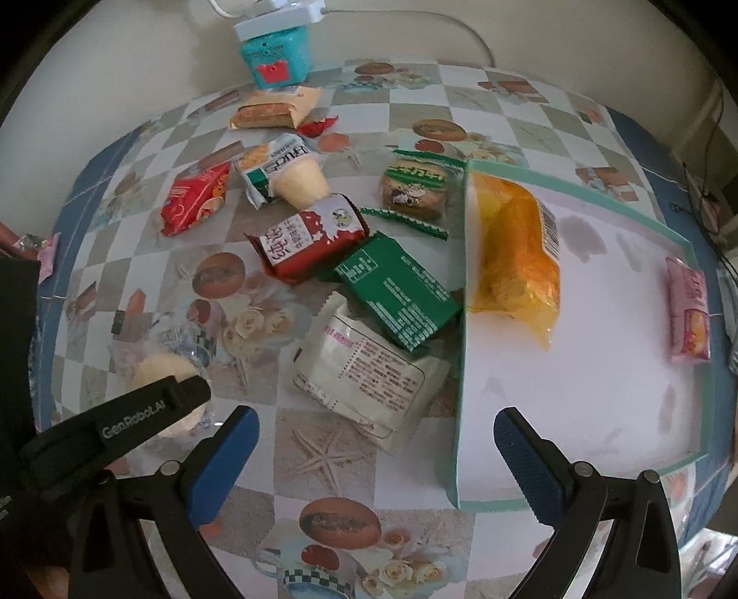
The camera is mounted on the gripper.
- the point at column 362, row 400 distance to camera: 153 millimeters
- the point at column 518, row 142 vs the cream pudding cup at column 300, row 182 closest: The cream pudding cup at column 300, row 182
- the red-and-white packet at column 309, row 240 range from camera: 171 millimeters
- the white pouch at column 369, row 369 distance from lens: 156 millimeters
